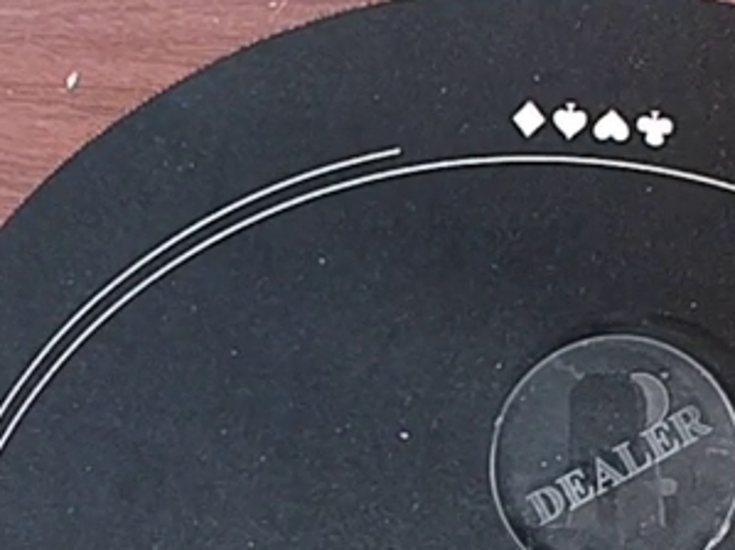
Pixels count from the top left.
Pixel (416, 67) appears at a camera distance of 22.4 cm.
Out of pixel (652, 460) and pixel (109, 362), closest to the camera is pixel (652, 460).
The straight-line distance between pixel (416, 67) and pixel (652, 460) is 11.9 cm.
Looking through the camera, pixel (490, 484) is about 19.9 cm away.
